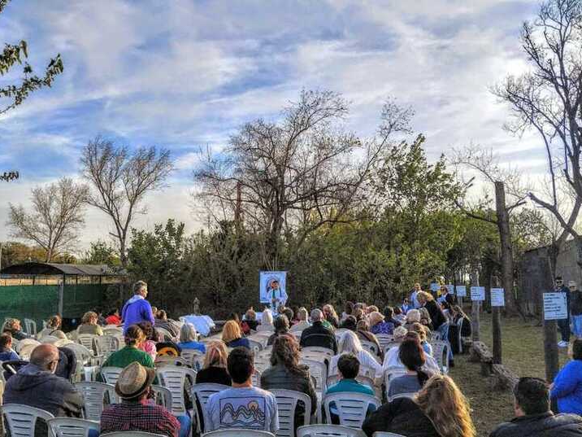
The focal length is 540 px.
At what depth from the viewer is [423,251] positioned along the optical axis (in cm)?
2016

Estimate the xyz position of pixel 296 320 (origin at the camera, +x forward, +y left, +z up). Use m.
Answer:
(13.38, -0.13, -2.50)

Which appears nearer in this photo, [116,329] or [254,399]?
[254,399]

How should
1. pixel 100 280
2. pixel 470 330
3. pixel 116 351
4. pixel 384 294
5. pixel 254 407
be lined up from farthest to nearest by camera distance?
1. pixel 100 280
2. pixel 384 294
3. pixel 470 330
4. pixel 116 351
5. pixel 254 407

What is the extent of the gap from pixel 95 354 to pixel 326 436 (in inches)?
270

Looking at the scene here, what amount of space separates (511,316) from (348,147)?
9.93 m

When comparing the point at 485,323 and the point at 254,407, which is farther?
the point at 485,323

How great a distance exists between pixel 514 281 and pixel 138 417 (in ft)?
84.6

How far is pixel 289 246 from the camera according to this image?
20.2 meters

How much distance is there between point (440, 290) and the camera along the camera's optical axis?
16.4 meters

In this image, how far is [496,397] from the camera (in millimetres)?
8008

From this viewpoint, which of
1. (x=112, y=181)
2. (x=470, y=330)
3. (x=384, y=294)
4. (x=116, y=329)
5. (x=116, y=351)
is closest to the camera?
(x=116, y=351)

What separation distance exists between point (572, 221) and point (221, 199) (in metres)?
13.0

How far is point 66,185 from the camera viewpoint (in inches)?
1715

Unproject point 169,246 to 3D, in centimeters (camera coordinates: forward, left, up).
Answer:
(2172, 486, -110)

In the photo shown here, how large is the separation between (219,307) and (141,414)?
17886 millimetres

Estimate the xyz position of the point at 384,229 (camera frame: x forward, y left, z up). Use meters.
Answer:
(20.53, -3.52, -0.40)

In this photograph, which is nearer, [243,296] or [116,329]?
[116,329]

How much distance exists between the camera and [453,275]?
33250 mm

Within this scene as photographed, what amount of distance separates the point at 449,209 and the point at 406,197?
2.00 metres

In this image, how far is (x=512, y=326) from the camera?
755 inches

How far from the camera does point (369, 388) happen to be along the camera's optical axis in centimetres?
439

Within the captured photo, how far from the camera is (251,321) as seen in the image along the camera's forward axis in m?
11.2
